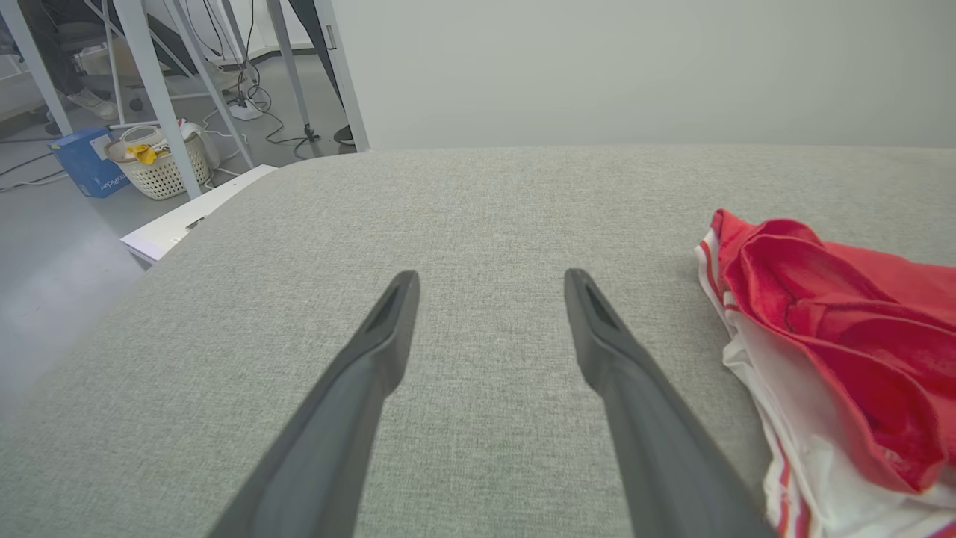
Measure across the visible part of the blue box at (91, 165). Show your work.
Physical size: about 19.7 cm
Edge pixels: (75, 131), (105, 195)
Size in pixels = sqrt((105 - 75)^2 + (195 - 131)^2) = 71 px
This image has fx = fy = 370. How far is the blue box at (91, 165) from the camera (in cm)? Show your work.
Distance from the camera = focal length * physical size / size in pixels = 370 * 19.7 / 71 = 102.7 cm
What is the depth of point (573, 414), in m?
0.156
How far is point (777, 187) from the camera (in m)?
0.272
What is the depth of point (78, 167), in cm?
101.7
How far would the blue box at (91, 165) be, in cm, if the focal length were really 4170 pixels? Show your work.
Distance from the camera = focal length * physical size / size in pixels = 4170 * 19.7 / 71 = 1157.0 cm
